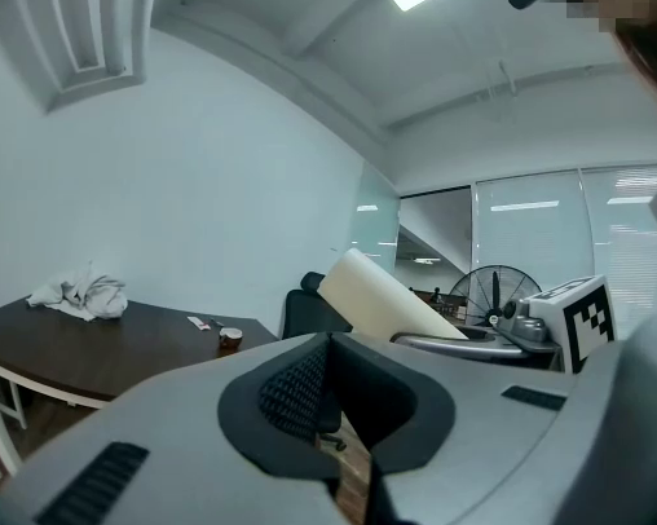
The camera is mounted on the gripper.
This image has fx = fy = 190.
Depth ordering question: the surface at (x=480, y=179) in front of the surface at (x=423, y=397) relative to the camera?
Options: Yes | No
No

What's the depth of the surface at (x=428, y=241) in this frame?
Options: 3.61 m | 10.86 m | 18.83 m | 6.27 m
3.61 m

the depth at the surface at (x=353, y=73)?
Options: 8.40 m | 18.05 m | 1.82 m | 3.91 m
1.82 m

